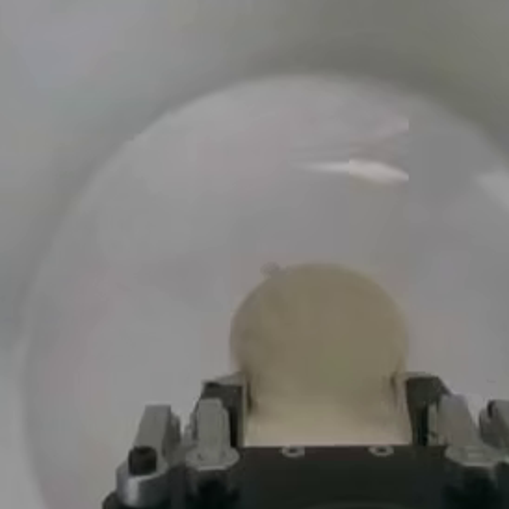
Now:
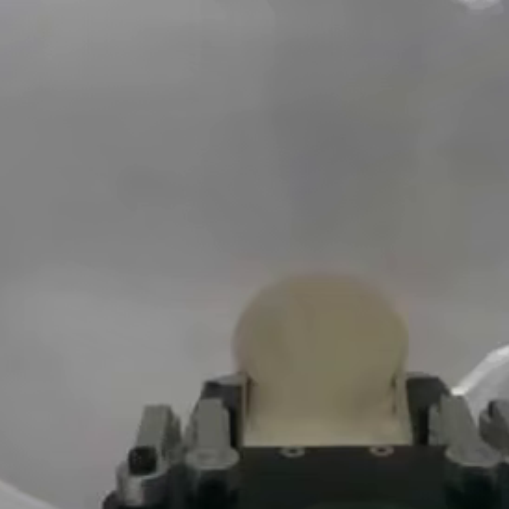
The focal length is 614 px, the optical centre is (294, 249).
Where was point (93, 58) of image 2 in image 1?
[227, 271]
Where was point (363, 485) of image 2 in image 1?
on the gripper
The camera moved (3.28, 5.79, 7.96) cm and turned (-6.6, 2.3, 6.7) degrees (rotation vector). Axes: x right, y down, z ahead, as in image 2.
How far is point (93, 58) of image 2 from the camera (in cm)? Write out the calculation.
Same point in image 1: (227, 271)
Lens distortion: small
Corrected for the turn = (227, 271) rotated by (6.6, -2.3, -6.7) degrees = (201, 209)
Parallax in y = 209 - 58 = 151 px
Pixels from centre = 209 - 249 = -40 px
Depth = (focal length × move down - pixels from centre × move ahead) / parallax = (614 × 5.79 - (-40) × 7.96) / 151 = (3555.06 - (-318.4)) / 151 = 3873.46 / 151 = 25.7 cm
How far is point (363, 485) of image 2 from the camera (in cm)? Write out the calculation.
Same point in image 1: it moves with the camera, so can't triangulate
Depth ≈ 14.9 cm
